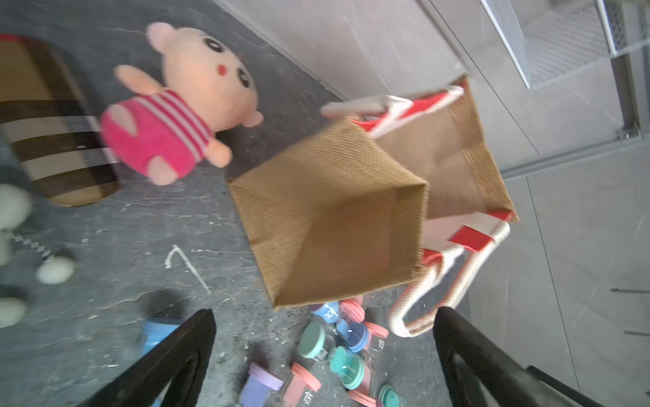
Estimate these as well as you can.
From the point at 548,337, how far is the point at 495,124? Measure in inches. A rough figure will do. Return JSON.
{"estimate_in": 21}
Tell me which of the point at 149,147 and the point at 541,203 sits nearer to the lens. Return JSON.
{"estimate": "point at 149,147"}
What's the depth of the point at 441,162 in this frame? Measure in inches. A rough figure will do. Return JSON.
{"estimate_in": 13}
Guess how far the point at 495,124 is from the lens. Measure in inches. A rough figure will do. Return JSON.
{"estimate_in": 23}
